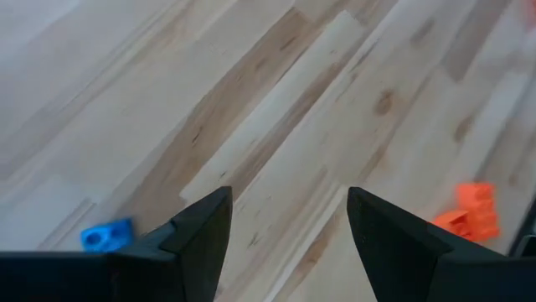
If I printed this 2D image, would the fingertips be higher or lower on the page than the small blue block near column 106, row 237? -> In the 2D image, the fingertips appear higher than the small blue block near column 106, row 237.
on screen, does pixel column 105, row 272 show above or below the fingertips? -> Pixel column 105, row 272 appears below the fingertips in the image.
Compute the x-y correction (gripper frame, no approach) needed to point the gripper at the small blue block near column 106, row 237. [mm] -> Move the gripper 135 millimetres to the left and 75 millimetres down.
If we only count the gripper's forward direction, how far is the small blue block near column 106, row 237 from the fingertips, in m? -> That'd be 0.074 metres.
